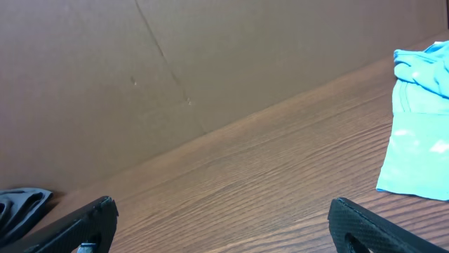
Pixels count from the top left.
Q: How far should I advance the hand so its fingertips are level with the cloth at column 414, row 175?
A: It's 153 millimetres.
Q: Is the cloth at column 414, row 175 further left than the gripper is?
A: nope
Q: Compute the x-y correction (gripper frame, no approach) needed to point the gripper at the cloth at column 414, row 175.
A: Shift 231 millimetres right and 97 millimetres down.
